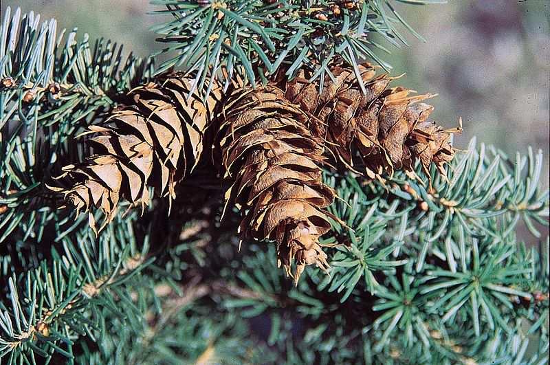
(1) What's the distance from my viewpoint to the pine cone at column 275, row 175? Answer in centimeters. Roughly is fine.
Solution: The pine cone at column 275, row 175 sits about 24 cm away.
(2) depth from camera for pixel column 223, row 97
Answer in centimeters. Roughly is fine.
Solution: Around 27 cm.
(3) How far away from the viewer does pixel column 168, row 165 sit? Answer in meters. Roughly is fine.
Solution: I'd say 0.26 m.
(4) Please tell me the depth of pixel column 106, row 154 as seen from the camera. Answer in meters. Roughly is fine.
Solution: Approximately 0.25 m.
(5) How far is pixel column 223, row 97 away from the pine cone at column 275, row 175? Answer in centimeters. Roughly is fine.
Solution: My estimate is 4 cm.
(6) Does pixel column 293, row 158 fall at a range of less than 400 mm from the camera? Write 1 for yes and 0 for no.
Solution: 1
